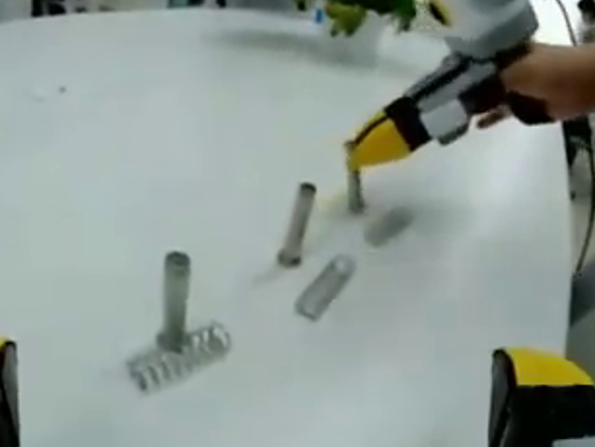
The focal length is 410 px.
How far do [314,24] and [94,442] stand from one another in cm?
144.4

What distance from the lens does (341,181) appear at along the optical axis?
389mm

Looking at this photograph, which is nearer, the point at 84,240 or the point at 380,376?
the point at 380,376

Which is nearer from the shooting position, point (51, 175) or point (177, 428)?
point (177, 428)

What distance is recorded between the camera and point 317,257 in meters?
0.29

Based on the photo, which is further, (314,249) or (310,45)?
(310,45)

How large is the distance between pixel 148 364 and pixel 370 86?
0.65 metres

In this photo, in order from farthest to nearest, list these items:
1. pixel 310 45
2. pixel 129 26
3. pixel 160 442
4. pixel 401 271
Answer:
pixel 310 45, pixel 129 26, pixel 401 271, pixel 160 442

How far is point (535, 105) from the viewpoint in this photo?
0.27 meters

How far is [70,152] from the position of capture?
13.07 inches

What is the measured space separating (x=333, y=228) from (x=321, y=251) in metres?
0.03

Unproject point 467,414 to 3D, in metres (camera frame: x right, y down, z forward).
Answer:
(0.093, 0.108, 0.196)

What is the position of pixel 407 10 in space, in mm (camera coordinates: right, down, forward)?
(255, -464, 807)

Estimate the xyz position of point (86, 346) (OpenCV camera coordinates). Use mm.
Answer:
(-105, 67, 185)

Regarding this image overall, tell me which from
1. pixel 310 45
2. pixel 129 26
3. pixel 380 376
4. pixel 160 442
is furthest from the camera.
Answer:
pixel 310 45

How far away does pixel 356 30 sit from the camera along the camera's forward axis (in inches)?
32.13

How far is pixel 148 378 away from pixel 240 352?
0.167 feet

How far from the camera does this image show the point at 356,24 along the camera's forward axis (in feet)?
2.62

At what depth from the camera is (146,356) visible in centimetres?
19.0

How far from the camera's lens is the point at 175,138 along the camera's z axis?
0.39 m

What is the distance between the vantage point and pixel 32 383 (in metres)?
0.16

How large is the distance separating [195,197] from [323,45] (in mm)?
813

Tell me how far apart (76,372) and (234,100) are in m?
0.43
